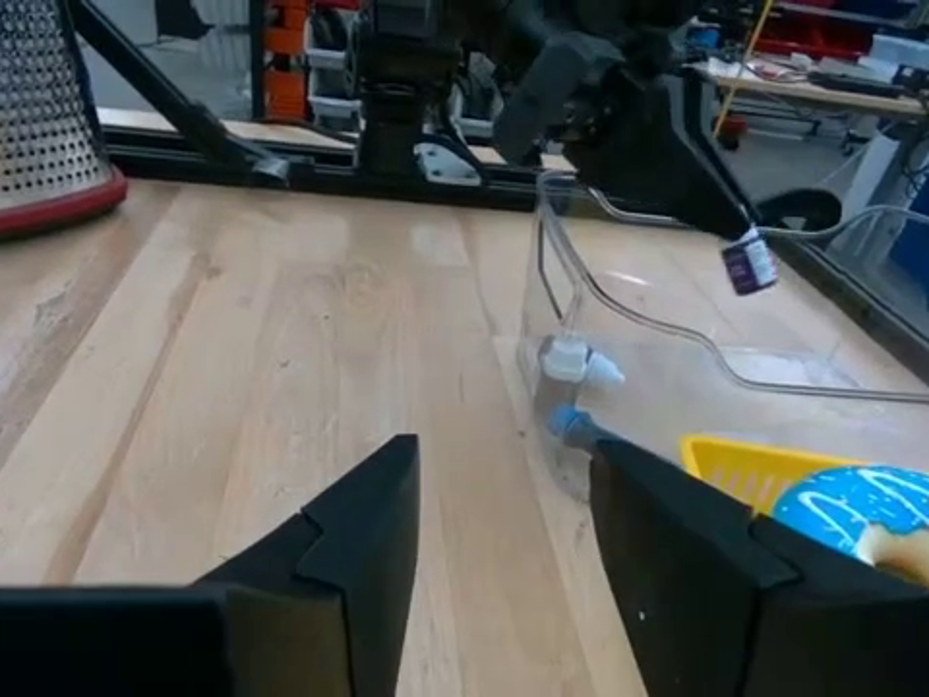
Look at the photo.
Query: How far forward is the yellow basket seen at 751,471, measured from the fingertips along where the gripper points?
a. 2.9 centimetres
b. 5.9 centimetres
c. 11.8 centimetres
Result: c
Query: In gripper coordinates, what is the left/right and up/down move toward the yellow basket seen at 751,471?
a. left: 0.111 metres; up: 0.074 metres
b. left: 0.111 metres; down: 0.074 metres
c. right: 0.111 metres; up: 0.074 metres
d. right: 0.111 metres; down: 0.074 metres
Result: d
